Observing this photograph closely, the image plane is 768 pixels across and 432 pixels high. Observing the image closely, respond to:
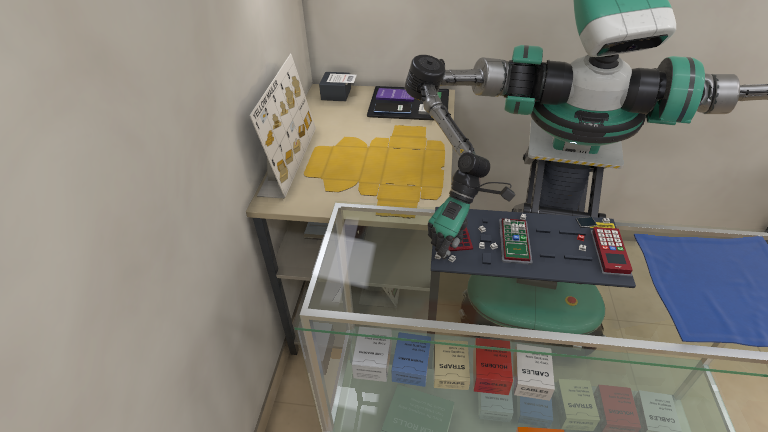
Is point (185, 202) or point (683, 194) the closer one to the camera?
point (185, 202)

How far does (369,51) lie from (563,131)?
0.965m

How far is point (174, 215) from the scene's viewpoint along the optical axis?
3.578 feet

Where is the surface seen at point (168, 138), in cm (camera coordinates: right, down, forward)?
(-47.3, -17.0, 104.5)

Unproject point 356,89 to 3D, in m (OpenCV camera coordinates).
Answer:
(-0.120, -0.552, 2.077)

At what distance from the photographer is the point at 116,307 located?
912 mm

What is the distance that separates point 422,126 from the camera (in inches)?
72.17

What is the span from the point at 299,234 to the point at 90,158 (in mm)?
1051

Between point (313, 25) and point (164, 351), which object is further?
point (313, 25)

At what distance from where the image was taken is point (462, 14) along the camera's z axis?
1.856 metres

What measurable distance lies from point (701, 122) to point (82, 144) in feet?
7.350

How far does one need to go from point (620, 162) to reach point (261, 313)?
129.7 centimetres

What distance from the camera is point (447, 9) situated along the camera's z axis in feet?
6.071

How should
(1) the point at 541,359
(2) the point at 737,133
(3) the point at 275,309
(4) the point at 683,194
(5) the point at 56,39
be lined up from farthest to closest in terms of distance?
(4) the point at 683,194 → (2) the point at 737,133 → (3) the point at 275,309 → (1) the point at 541,359 → (5) the point at 56,39

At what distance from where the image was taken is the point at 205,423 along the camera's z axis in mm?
1321

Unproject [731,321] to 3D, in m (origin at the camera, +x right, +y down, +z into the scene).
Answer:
(0.759, 0.231, 1.040)

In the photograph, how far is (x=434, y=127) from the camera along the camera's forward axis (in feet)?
6.009

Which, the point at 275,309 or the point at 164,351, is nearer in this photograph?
the point at 164,351

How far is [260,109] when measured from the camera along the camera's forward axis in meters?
1.398

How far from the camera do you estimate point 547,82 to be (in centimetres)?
131.7

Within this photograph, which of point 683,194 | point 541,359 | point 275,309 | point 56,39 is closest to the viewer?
point 56,39

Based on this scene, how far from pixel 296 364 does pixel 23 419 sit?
4.379 ft

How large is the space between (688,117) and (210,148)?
1254mm
